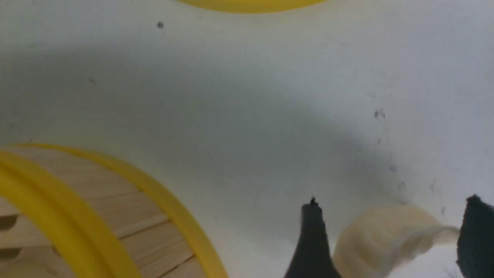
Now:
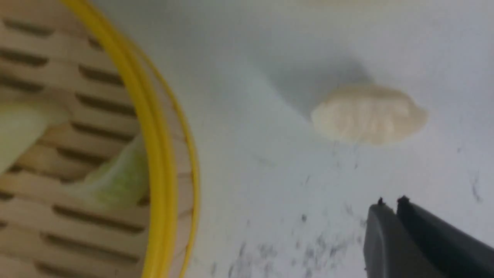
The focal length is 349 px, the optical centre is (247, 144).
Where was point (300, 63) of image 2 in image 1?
[294, 101]
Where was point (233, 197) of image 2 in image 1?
out of view
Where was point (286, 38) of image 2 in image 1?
[262, 74]
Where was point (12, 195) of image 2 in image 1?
out of view
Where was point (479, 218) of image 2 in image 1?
out of view
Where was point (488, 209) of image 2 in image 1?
out of view
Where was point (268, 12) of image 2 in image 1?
[228, 50]
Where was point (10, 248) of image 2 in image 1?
out of view
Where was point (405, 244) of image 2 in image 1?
on the gripper
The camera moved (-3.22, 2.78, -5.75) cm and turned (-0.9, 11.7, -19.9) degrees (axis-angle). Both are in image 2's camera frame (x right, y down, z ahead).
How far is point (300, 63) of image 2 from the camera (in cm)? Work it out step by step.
In image 1: (294, 101)
Lens distortion: small
With the camera's turn undone = (294, 101) rotated by (0.9, -11.7, 19.9) degrees = (237, 102)
Disparity in x = 237 - 300 = -63 px
Pixels from centre = 237 - 247 = -10 px
Depth = (focal length * move right - pixels from centre * move ahead) / disparity = (349 * (-3.22) - (-10) * (-5.75)) / (-63) = (-1123.78 - 57.5) / (-63) = -1181.28 / (-63) = 18.8 cm
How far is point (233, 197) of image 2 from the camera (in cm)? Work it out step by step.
In image 1: out of view, so can't triangulate
Depth by eye ≈ 18.5 cm
